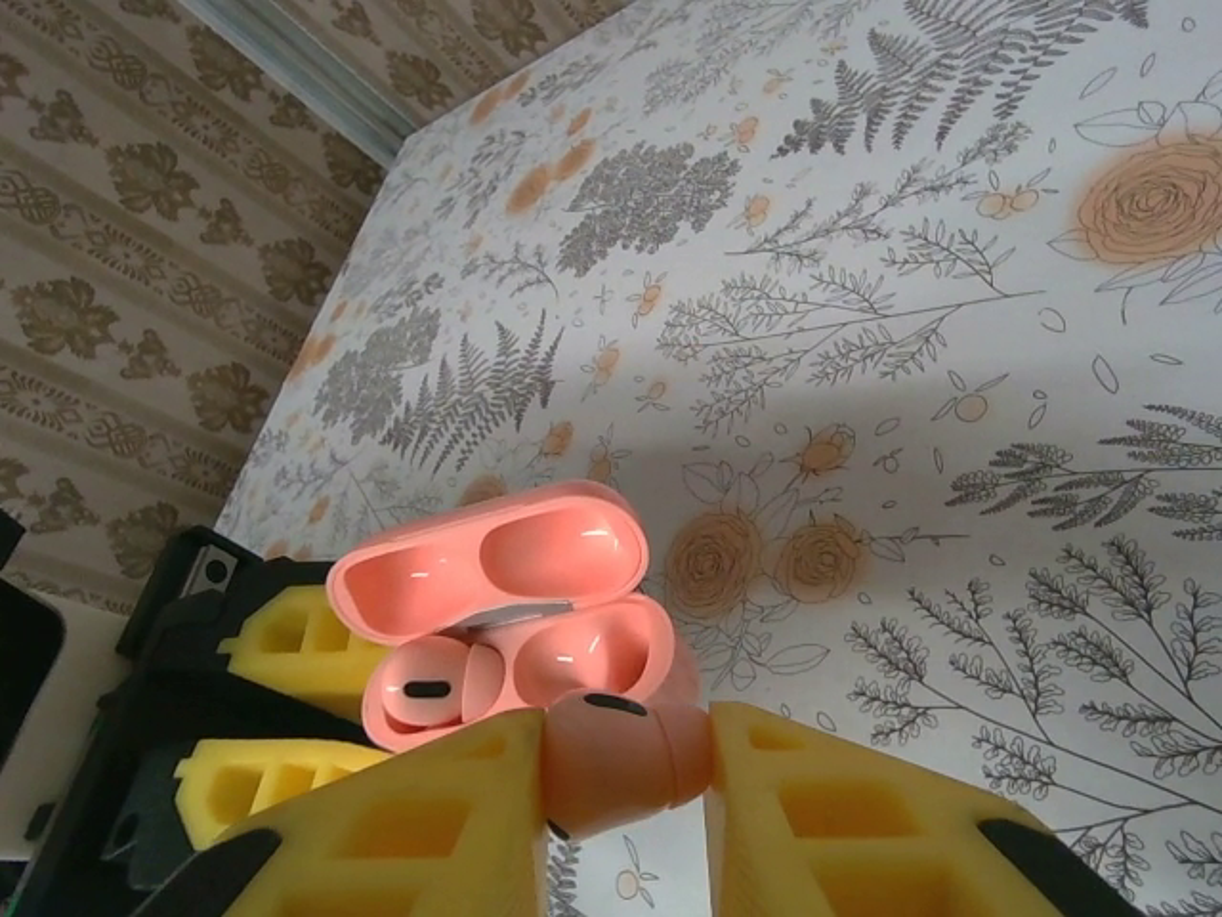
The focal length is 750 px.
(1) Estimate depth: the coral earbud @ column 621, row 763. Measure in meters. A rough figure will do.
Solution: About 0.08 meters.
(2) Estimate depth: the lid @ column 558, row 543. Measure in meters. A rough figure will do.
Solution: About 0.13 meters.
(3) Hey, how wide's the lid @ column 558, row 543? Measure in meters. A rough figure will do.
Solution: My estimate is 0.02 meters.
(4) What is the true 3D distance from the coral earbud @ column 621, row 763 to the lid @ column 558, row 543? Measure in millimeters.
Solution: They're about 51 millimeters apart.
